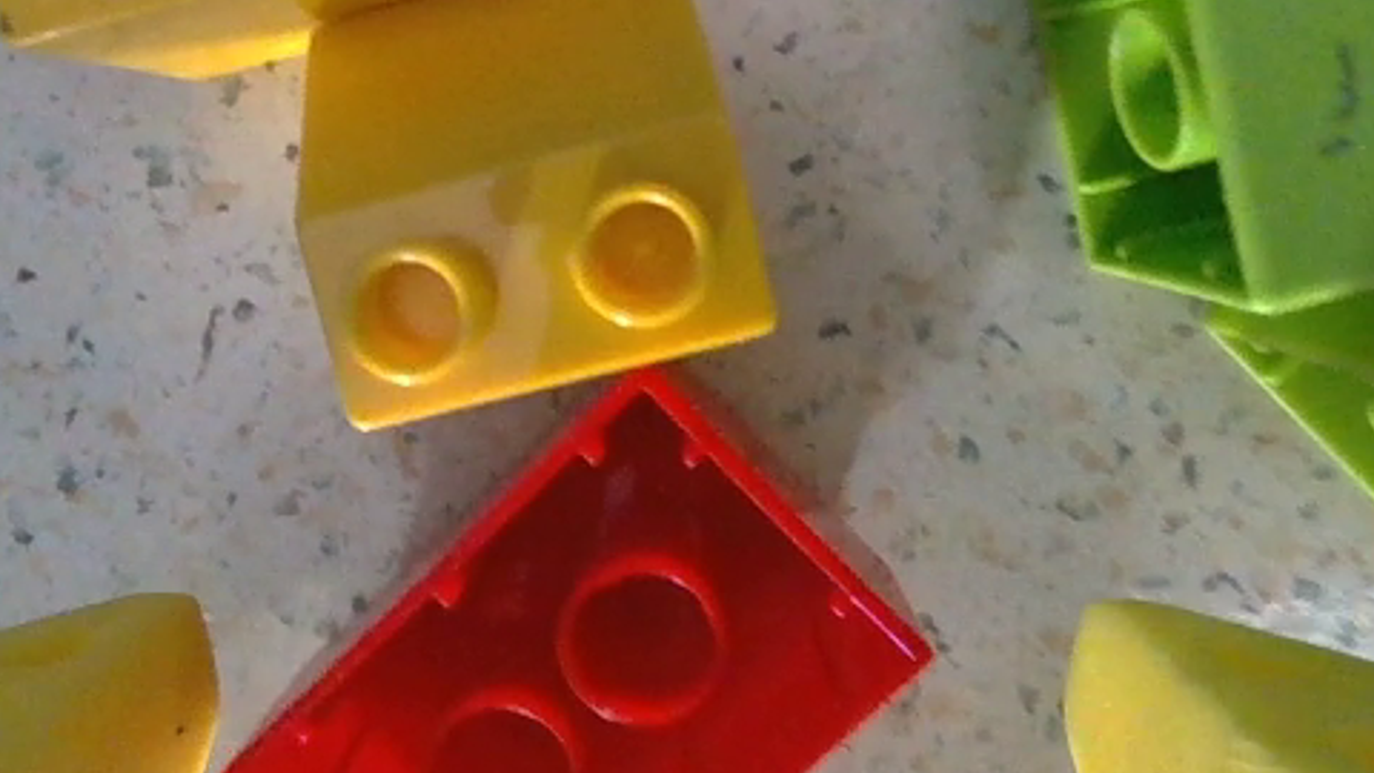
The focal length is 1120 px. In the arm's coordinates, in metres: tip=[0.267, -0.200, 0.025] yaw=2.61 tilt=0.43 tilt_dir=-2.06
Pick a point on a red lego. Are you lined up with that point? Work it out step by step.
Red lego: pixel (636, 648)
Going straight down, the gripper lands at: (636, 656)
Gap right in the picture ≈ 0.000 m
Gap up in the picture ≈ 0.004 m
Picture right, in the arm's axes = (cos(yaw), sin(yaw)) = (cos(2.61), sin(2.61)) = (-0.862, 0.507)
Picture up, in the arm's axes = (-sin(yaw), cos(yaw)) = (-0.507, -0.862)
Move = gap right × picture right + gap up × picture up = 0.000 × (-0.862, 0.507) + 0.004 × (-0.507, -0.862) = (-0.002, -0.003) m
New position = tip + move = (0.267, -0.200) + (-0.002, -0.003) = (0.265, -0.203) m
Distance to move = √((-0.002)² + (-0.003)²) = 0.004 m
Lined up (within 0.02 m)? 0.004 < 0.02, so yes
